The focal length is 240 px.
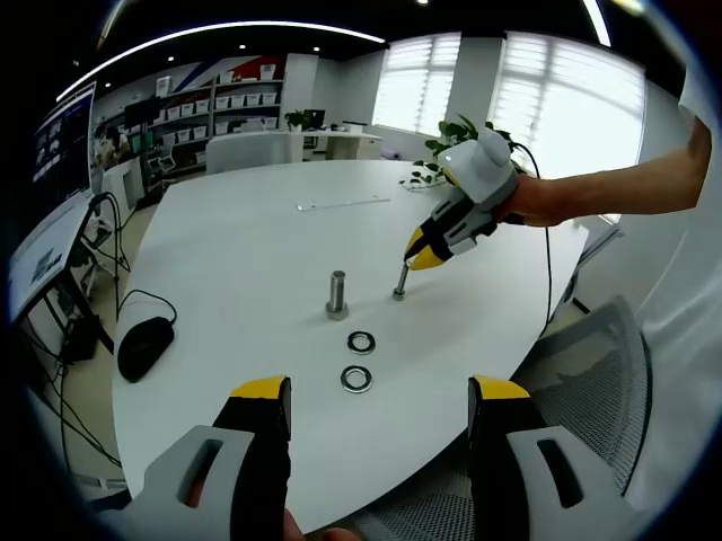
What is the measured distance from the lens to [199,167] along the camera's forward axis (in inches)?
125.25

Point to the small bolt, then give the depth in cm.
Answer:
(401, 282), 36.5 cm

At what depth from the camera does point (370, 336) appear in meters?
0.307

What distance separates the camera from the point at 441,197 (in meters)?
0.878

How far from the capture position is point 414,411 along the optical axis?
231mm

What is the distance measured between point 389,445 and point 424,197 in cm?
80.5

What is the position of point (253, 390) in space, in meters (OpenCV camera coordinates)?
(-0.052, 0.050, 0.086)

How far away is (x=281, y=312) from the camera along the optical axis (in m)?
0.315

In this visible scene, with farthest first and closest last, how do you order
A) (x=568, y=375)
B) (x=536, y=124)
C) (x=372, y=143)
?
(x=372, y=143), (x=536, y=124), (x=568, y=375)

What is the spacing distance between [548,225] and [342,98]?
5384 mm

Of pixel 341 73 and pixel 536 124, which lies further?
pixel 341 73

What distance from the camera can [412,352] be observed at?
0.297 m

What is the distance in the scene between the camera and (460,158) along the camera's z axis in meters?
0.217

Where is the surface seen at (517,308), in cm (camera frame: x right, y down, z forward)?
(27.7, 6.2, 39.9)

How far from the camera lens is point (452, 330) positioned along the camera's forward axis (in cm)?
33.5

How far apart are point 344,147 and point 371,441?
3.471 meters

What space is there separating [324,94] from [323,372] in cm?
534.4

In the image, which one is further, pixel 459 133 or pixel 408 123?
pixel 408 123
